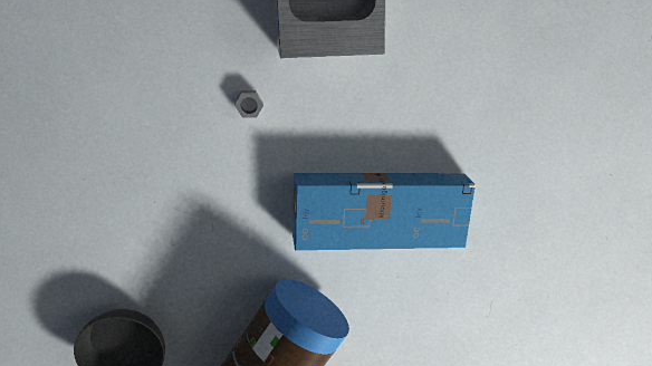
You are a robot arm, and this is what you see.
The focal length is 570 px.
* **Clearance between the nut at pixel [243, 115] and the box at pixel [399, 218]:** 48 mm
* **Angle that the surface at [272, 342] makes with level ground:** 39°
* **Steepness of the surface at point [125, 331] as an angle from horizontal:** 0°
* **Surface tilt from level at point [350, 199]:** 0°
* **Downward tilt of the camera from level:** 69°
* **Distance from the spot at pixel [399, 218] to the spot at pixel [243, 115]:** 126 mm
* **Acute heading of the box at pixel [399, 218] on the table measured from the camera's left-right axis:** 2°
